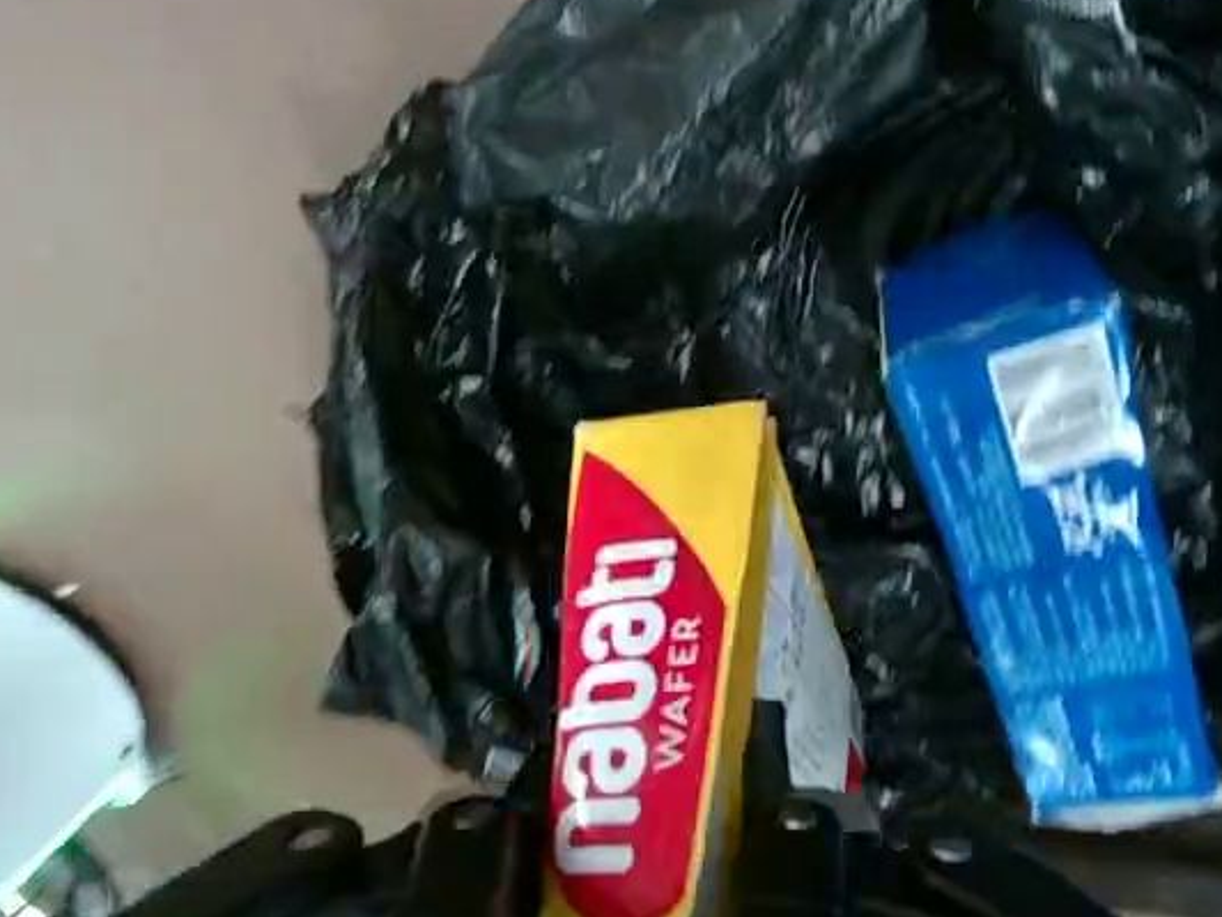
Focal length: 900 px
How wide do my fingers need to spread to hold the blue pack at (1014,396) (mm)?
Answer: 50 millimeters, roughly.
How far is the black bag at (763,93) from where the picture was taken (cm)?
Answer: About 18.8 centimeters from the camera.
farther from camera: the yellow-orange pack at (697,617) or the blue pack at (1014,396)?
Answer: It's the blue pack.
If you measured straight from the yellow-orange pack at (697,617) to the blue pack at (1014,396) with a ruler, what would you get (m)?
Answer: Estimated: 0.116 meters.
